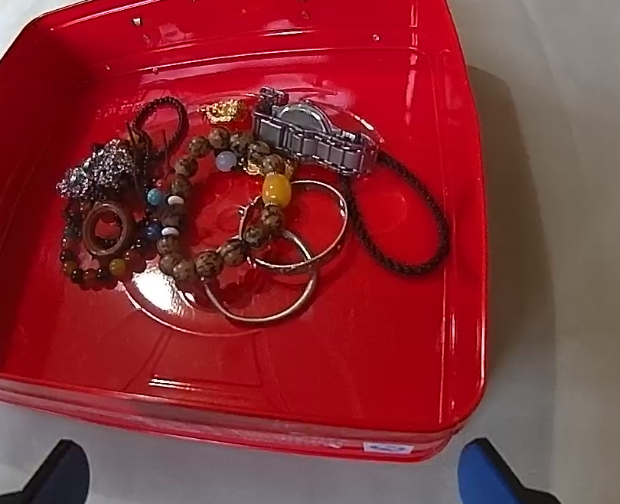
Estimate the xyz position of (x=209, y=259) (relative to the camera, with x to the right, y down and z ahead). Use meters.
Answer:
(-0.040, 0.003, 0.187)

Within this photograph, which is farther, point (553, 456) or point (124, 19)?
point (124, 19)

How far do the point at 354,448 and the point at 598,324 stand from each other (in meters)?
0.115

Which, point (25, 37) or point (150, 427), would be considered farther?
point (25, 37)

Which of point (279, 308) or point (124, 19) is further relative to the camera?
point (124, 19)

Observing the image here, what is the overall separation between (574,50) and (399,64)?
0.124 meters

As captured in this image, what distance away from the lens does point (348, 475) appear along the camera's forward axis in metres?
0.155

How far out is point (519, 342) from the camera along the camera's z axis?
170 millimetres

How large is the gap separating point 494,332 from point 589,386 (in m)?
0.046

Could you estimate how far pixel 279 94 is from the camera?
234 mm

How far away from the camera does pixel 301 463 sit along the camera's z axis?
0.159 meters

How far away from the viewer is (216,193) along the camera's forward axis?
8.90 inches

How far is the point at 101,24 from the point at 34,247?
0.146m

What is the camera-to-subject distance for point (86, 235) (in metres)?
0.211

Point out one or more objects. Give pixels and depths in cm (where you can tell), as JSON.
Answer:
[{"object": "red tin", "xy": [465, 184]}, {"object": "tangled beads", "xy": [196, 215], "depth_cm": 22.1}]

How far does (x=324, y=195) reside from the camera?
8.46 inches

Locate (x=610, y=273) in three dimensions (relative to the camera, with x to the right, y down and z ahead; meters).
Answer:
(0.134, 0.005, 0.178)

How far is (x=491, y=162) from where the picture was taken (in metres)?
0.214
